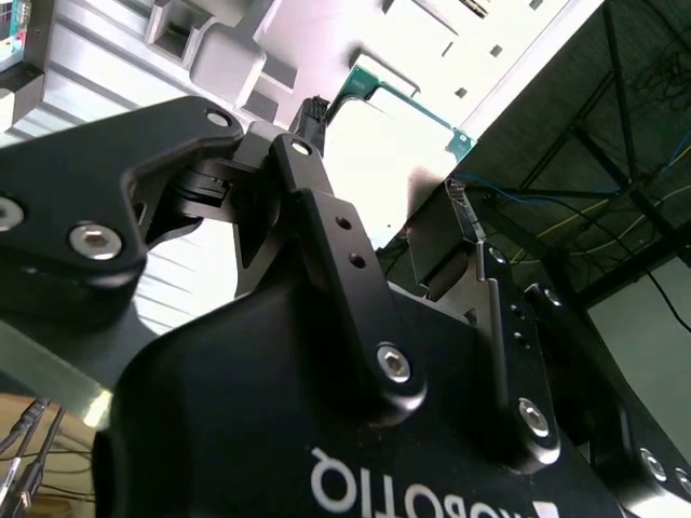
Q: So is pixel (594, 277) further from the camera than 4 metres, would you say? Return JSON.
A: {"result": false}
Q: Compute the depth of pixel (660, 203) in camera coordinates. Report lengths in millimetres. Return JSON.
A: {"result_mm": 1426}
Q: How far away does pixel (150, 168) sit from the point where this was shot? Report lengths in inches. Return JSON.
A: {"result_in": 3}
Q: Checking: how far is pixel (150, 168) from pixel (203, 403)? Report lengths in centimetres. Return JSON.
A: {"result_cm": 5}
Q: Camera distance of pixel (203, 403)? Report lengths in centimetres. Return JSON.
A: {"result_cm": 6}
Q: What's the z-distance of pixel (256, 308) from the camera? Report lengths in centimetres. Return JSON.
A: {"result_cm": 7}
